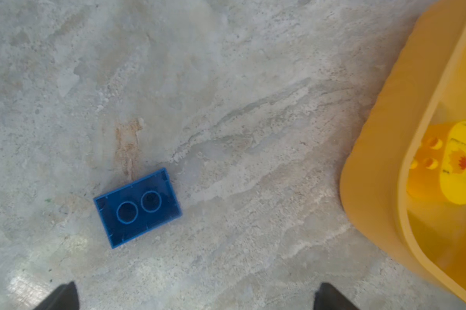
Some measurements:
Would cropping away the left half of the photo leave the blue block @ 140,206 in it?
No.

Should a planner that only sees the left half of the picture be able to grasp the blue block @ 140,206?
Yes.

